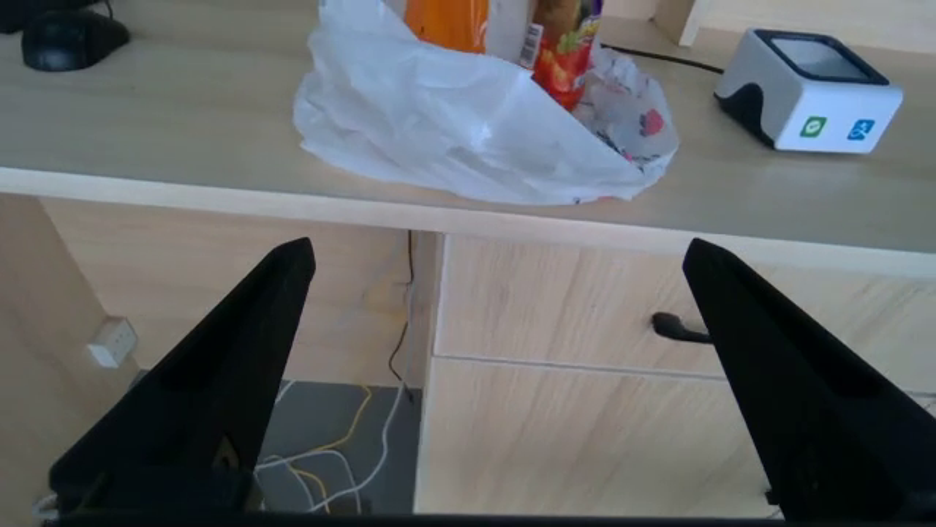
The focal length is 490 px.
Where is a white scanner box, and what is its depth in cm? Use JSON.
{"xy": [803, 90], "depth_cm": 38.2}
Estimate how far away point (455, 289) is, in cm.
35.2
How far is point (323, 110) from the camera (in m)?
0.330
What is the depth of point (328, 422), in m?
1.144
